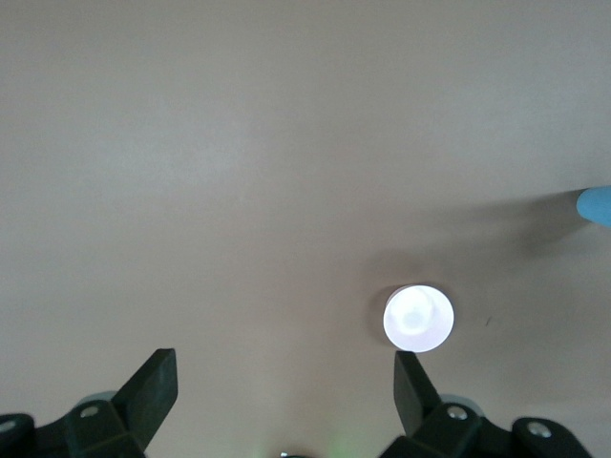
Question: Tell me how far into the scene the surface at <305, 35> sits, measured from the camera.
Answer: about 59.7 cm

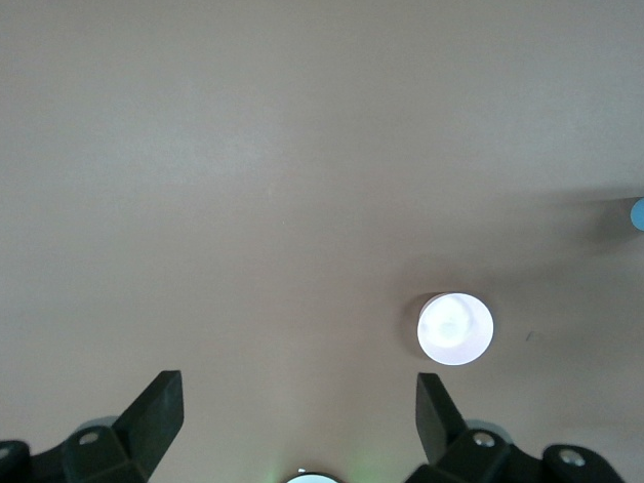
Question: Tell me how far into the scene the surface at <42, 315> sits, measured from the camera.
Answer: about 68.7 cm

